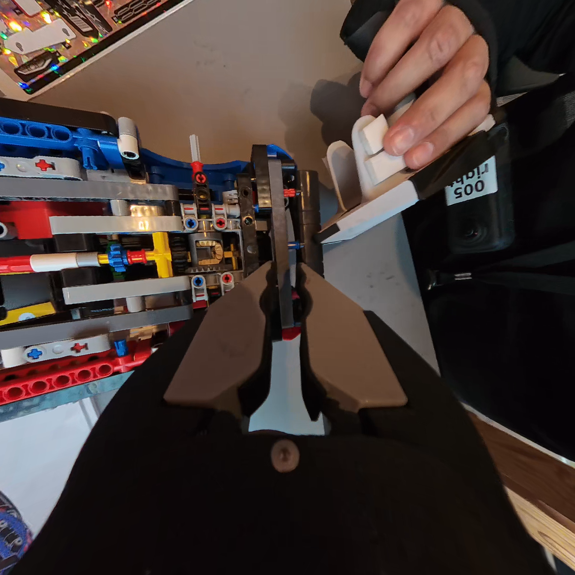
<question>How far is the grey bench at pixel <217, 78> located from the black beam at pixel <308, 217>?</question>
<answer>Around 14.3cm.</answer>
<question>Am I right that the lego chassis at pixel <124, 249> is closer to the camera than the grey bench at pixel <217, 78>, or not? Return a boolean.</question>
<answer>True</answer>
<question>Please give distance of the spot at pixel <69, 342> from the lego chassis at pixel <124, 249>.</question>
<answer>Around 5.1cm.</answer>
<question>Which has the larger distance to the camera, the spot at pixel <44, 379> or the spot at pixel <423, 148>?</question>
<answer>The spot at pixel <423, 148>.</answer>
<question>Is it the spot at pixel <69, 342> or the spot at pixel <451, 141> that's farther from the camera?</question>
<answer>The spot at pixel <451, 141>.</answer>
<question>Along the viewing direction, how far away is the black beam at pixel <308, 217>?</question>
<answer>Around 15.1cm.</answer>
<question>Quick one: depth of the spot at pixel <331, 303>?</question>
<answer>Around 9.9cm.</answer>
